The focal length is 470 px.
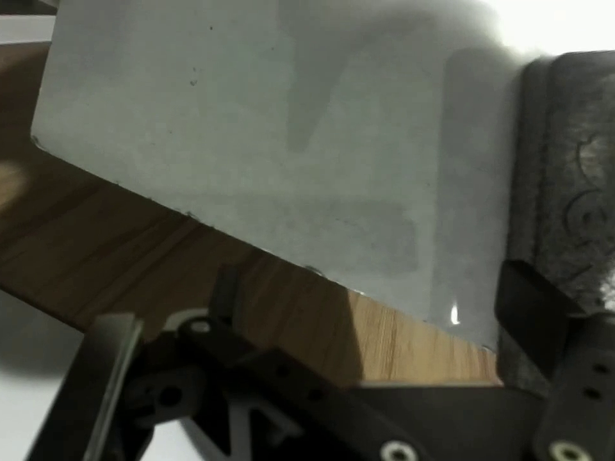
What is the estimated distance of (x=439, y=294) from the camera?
19.4cm

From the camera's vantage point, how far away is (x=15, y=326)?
1.064 ft

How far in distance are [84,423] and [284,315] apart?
0.371 m

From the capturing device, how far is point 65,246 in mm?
411

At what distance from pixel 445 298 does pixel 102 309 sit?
282 millimetres

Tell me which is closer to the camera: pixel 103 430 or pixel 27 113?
pixel 103 430

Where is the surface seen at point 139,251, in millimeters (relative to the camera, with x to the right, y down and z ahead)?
(-161, 20, 446)

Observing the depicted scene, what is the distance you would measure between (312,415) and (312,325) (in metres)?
0.379

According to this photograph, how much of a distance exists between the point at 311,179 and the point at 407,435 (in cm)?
13.4

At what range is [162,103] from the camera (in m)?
0.202

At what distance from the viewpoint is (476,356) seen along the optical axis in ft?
1.692

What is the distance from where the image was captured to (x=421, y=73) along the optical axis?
0.592ft

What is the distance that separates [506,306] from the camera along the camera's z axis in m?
0.159

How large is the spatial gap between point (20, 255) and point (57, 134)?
0.718 ft

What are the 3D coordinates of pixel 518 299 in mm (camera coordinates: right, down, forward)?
(66, 22, 150)

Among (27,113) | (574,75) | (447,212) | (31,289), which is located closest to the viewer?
(574,75)

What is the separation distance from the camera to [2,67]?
68.3 centimetres

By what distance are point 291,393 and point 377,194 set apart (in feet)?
0.397

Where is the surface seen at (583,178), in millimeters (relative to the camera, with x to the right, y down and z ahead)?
(88, -17, 154)

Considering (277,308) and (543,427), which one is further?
(277,308)

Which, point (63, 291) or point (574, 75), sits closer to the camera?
point (574, 75)

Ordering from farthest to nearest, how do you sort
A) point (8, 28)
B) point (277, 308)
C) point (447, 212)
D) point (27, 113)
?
1. point (8, 28)
2. point (27, 113)
3. point (277, 308)
4. point (447, 212)

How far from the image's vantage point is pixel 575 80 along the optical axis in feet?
0.501
